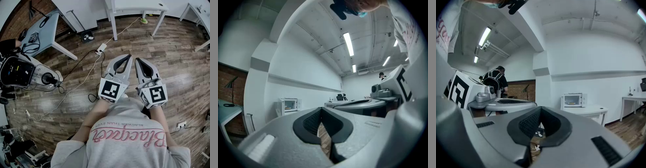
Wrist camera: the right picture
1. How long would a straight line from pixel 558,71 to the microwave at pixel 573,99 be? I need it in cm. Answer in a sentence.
Between pixel 558,71 and the microwave at pixel 573,99, the distance is 76 cm.
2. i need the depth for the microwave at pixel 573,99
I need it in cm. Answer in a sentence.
From the viewpoint of this photo, the microwave at pixel 573,99 is 107 cm away.
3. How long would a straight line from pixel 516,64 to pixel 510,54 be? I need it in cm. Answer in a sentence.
The 3D distance between pixel 516,64 and pixel 510,54 comes to 107 cm.
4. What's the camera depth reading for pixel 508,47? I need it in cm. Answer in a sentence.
Seen from the camera, pixel 508,47 lies at a depth of 206 cm.
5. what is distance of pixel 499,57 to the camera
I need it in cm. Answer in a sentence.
Looking through the camera, pixel 499,57 is about 271 cm away.
